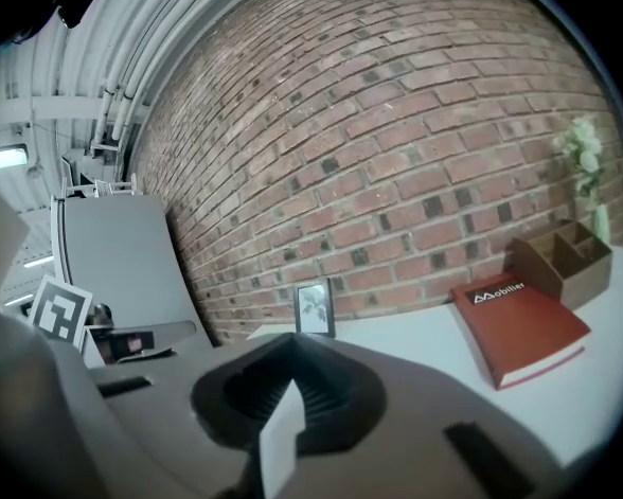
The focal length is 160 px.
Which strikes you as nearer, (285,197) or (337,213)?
(337,213)

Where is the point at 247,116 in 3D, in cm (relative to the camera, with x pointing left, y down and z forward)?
(19.9, -44.1, 41.4)

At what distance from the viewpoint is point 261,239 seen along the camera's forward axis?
0.48 meters

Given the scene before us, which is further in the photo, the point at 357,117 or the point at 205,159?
the point at 205,159

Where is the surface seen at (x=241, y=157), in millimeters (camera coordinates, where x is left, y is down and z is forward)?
(223, -303, 453)

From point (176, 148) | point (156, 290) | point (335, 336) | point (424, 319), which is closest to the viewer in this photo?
point (424, 319)

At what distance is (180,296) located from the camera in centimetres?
59.2

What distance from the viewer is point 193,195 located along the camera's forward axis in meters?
0.58

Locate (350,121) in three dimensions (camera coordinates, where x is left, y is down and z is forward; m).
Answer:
(-0.096, -0.303, 0.322)

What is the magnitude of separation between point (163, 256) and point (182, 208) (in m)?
0.25

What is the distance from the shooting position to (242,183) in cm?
46.8

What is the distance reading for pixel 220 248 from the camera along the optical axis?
565 mm

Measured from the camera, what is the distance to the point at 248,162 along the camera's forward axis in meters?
0.45

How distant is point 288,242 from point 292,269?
81 millimetres

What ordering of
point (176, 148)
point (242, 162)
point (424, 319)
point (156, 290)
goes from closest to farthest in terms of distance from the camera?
point (424, 319)
point (242, 162)
point (156, 290)
point (176, 148)

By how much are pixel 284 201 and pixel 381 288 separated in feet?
1.11

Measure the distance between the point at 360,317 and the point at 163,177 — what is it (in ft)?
3.96

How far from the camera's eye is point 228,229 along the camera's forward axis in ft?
1.74

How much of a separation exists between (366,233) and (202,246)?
65.2cm

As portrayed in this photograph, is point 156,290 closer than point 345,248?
No

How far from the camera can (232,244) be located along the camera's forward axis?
0.53m

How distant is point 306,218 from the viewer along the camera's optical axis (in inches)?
16.16

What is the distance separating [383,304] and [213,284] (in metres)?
0.67
